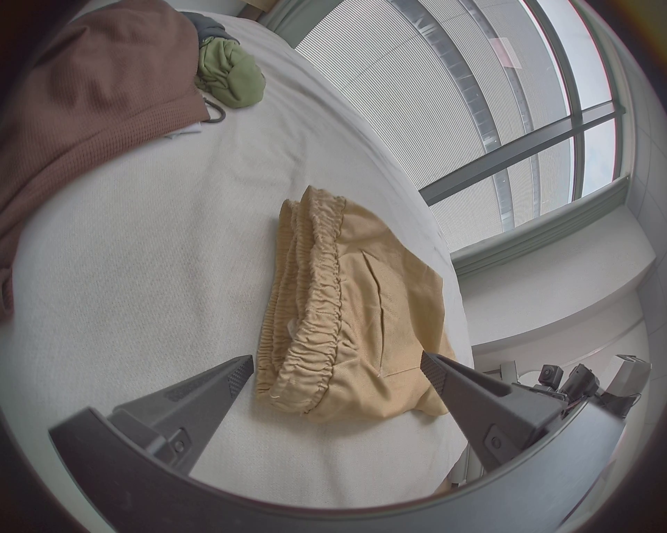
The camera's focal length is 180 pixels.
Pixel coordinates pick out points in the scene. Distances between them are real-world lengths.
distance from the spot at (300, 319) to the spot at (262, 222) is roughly 9 centimetres
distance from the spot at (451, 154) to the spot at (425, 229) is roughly 89 centimetres
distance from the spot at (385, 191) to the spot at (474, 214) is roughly 143 centimetres
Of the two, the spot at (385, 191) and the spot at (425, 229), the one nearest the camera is the spot at (385, 191).
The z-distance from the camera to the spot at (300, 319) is 9 centimetres.
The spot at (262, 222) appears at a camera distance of 14 centimetres.
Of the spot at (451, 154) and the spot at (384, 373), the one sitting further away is the spot at (451, 154).
